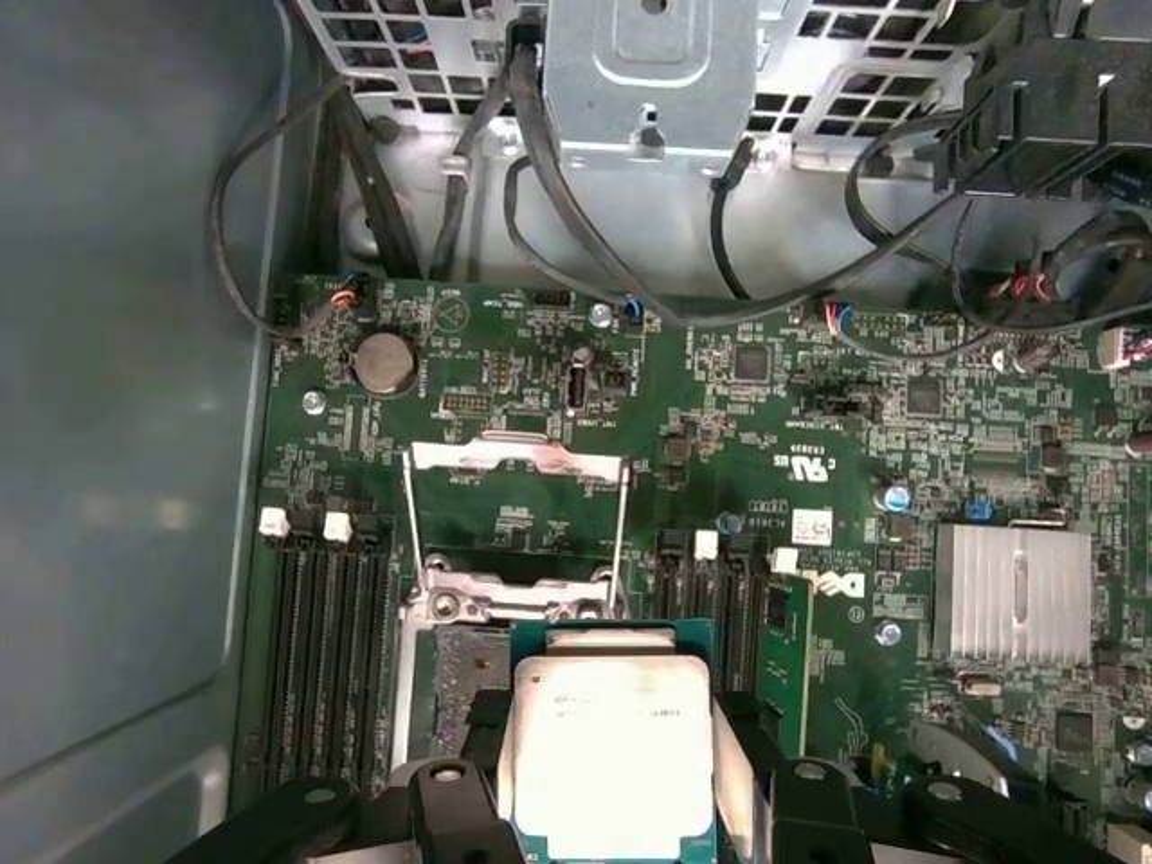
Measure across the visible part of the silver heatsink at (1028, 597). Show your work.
Physical size ~ 4.6 cm
Edge pixels: (936, 595), (1091, 600)
Apparent size = sqrt((1091 - 936)**2 + (600 - 595)**2) = 155 px
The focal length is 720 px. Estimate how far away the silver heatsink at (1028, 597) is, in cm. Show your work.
Depth = focal length * physical size / apparent size = 720 * 4.6 / 155 = 21.4 cm
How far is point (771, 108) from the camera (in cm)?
23.6
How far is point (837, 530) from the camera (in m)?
0.235
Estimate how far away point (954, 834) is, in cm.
9.7
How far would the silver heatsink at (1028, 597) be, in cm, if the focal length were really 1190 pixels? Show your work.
Depth = focal length * physical size / apparent size = 1190 * 4.6 / 155 = 35.3 cm
